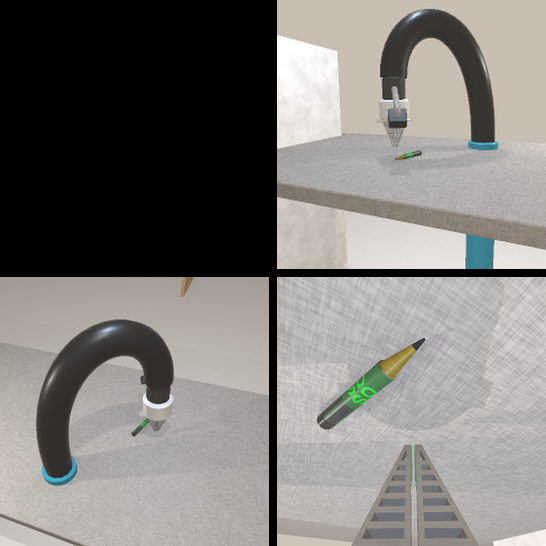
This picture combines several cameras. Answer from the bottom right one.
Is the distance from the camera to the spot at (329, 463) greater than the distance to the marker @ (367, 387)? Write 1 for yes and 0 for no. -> 1
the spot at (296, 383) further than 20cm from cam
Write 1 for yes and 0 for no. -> 0
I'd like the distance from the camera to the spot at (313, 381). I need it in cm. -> 12cm from the camera.
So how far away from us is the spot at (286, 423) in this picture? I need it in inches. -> The depth is 6in.
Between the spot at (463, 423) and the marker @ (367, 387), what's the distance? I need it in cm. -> approx 8cm
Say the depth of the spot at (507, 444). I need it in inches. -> The depth is 7in.
